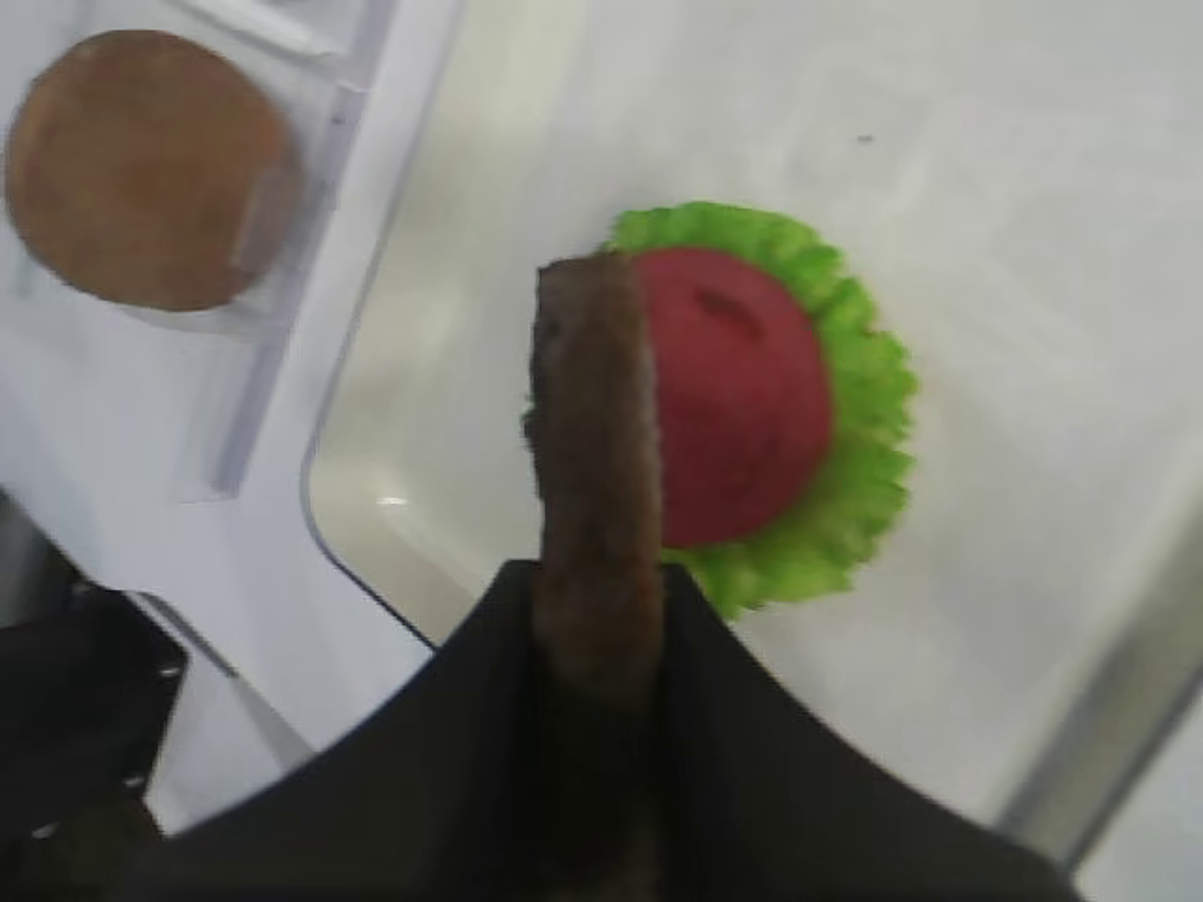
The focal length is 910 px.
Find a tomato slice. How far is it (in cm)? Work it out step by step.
Location: (741, 374)
Opposite edges: (725, 252), (754, 530)
Span in pixels = √((754 - 725)² + (530 - 252)²) = 280 px
True span ≈ 7.4 cm
Distance = focal length × true span / span in pixels = 910 × 7.4 / 280 = 24.1 cm
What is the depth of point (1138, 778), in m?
0.23
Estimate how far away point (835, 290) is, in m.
0.23
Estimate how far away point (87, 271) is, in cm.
30.0
